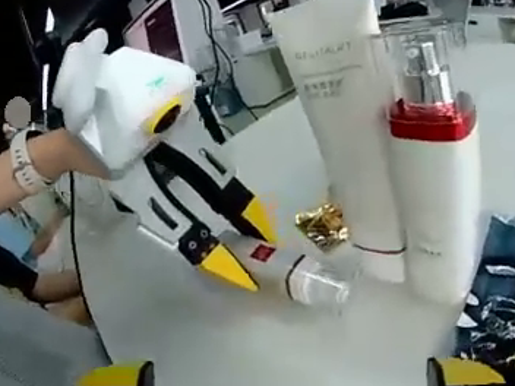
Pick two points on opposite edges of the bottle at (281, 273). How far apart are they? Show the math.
Actual span ~ 2.9 cm
Edge pixels: (276, 289), (290, 251)
Span in the image = sqrt((290 - 276)**2 + (289 - 251)**2) = 40 px
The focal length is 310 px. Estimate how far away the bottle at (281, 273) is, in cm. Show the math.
Distance from the camera = focal length * actual span / span in the image = 310 * 2.9 / 40 = 22.5 cm
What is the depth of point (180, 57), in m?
0.563
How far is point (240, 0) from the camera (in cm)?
410.3
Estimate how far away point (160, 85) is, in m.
0.141
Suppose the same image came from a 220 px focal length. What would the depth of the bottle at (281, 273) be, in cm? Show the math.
Distance from the camera = focal length * actual span / span in the image = 220 * 2.9 / 40 = 15.9 cm
